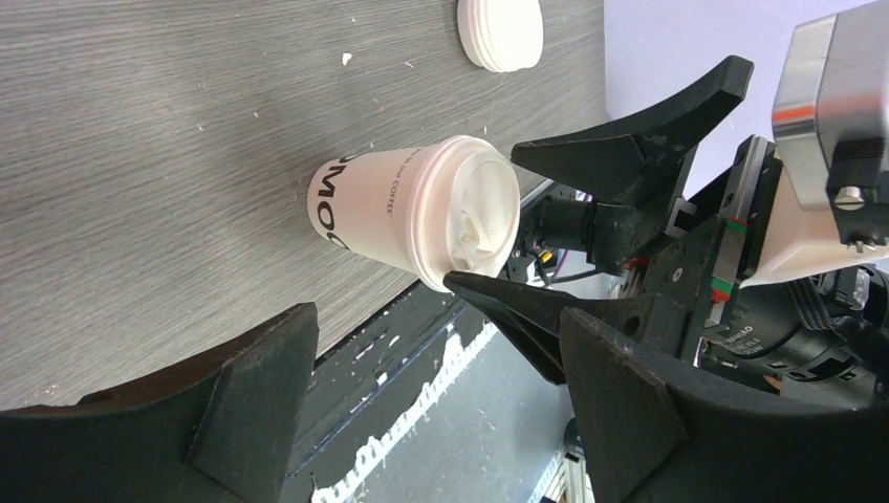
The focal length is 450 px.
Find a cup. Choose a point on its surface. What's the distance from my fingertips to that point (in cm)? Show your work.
Where the fingertips would meet: at (436, 308), depth ≈ 14.9 cm
Cup: at (417, 206), depth ≈ 23.2 cm
Forward = object depth - fingertip depth = 23.2 - 14.9 = 8.3 cm
Right of the fingertips ≈ -1.1 cm
Down from the fingertips ≈ -4.2 cm
Straight-line distance = √(forward² + right² + down²) = √(8.3² + (-1.1)² + (-4.2)²) = 9.4 cm
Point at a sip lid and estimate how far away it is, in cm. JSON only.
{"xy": [498, 23], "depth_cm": 38.3}
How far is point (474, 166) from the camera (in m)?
0.243
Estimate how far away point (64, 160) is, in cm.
20.1
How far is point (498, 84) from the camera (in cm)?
46.9
